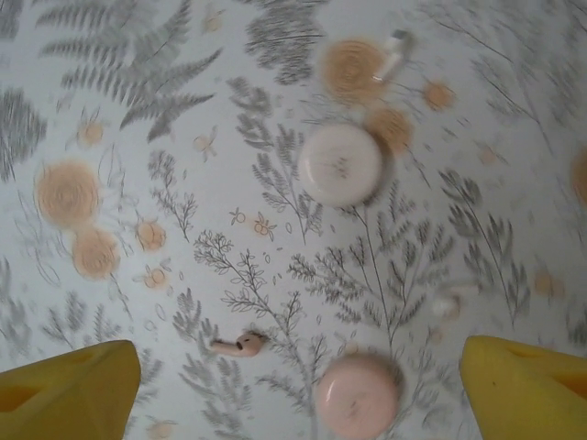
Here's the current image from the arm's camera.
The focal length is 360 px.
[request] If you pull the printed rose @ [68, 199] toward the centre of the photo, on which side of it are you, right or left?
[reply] Right.
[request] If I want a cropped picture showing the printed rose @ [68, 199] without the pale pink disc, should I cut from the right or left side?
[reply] Right.
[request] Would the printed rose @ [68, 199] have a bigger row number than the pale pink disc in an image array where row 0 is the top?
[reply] No.
